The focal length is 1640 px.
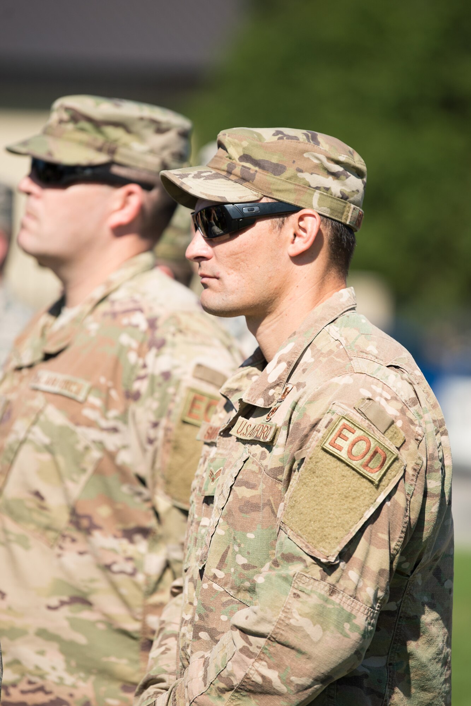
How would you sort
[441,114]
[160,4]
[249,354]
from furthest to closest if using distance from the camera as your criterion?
[160,4]
[441,114]
[249,354]

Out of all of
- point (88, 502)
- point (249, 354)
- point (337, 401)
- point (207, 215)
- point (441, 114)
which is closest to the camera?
point (337, 401)

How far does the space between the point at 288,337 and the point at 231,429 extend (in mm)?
286

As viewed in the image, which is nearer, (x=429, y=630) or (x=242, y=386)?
(x=429, y=630)

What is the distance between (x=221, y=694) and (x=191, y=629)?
58cm

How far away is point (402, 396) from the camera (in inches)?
149

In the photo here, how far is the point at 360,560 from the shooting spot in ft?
11.5

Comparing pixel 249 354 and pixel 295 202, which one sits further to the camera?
pixel 249 354

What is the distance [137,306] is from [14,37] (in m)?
53.6

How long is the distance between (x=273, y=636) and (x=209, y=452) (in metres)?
1.21

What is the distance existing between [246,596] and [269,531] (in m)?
0.18

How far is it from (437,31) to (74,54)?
57.5 feet

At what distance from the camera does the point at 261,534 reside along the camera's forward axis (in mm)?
3928

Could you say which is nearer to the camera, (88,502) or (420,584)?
(420,584)

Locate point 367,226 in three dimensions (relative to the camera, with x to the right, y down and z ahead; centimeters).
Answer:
(363, -348, 4528)

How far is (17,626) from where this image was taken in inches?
222

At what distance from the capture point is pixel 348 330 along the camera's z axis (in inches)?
163

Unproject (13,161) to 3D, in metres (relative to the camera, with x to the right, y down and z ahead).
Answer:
(-7.10, -6.13, 52.47)

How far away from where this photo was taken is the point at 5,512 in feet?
18.8

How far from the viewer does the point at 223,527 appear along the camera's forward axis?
4070mm

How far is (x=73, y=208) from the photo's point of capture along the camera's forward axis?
6355mm

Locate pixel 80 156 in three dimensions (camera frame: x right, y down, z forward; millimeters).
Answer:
(-596, -757, 6324)

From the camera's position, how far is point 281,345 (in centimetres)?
433
